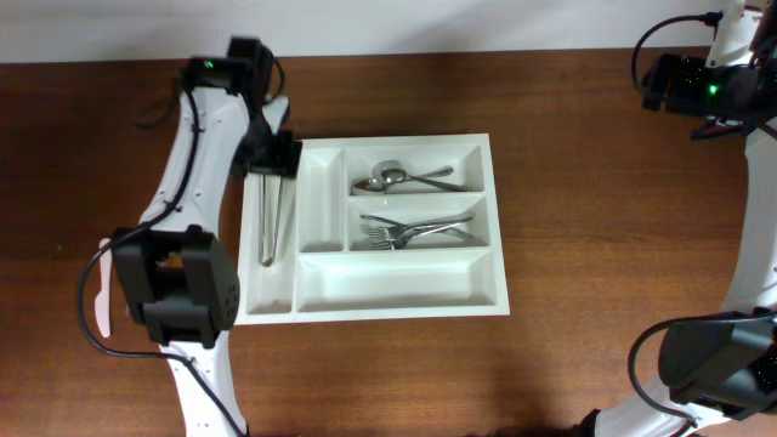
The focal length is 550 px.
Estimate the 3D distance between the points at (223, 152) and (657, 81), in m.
0.513
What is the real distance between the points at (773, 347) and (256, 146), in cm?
60.9
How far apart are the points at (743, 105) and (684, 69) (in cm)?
15.4
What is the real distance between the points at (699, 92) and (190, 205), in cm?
57.5
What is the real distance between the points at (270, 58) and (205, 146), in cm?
22.5
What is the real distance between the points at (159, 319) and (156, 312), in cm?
0.9
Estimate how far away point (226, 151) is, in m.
0.584
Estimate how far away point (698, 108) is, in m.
0.654
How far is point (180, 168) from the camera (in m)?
0.545
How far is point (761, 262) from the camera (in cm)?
44.9
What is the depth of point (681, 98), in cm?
65.4
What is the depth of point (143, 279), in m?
0.517
